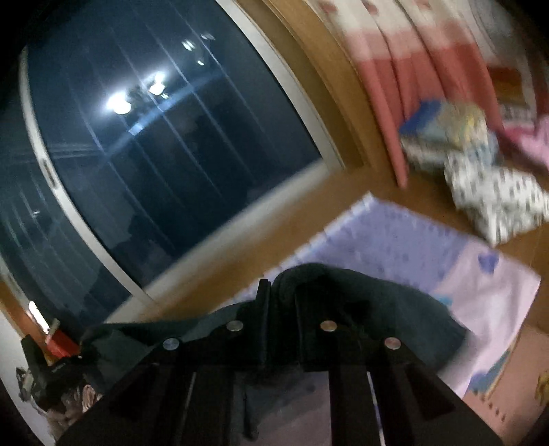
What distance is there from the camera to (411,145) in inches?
16.96

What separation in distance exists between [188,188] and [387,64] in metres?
0.613

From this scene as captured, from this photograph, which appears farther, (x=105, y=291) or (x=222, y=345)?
(x=105, y=291)

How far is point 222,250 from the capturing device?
535mm

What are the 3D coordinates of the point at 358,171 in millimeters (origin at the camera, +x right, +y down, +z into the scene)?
(214, -147, 500)

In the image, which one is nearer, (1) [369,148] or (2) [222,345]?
(2) [222,345]

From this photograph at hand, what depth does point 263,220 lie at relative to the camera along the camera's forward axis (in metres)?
0.540

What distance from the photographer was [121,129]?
0.380 m

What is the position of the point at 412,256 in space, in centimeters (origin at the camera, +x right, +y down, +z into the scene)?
(25.1, 5.1, 32.4)

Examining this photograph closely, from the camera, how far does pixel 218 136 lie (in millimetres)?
449

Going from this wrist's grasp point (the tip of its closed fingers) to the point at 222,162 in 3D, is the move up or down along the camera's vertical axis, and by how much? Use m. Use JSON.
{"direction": "up", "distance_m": 0.195}

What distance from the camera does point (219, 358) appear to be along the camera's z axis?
0.198 feet

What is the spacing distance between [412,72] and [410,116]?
15.3cm

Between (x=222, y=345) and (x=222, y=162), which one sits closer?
(x=222, y=345)

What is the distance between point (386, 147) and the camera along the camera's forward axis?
0.436 m

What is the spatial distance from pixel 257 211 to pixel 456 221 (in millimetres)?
468

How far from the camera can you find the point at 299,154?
518 millimetres

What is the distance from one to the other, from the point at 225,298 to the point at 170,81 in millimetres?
541

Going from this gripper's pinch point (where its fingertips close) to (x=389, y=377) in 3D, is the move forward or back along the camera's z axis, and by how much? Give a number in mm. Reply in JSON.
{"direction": "back", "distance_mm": 83}

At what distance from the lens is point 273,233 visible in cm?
51.0

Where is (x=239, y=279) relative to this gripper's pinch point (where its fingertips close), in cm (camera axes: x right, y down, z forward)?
(-7.9, 7.4, 31.5)

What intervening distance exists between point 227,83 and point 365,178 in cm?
41.0

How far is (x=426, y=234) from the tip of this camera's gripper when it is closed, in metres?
0.362

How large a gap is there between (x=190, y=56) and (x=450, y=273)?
2.363 ft

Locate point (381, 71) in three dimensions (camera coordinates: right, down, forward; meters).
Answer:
(0.266, -0.395, 0.368)
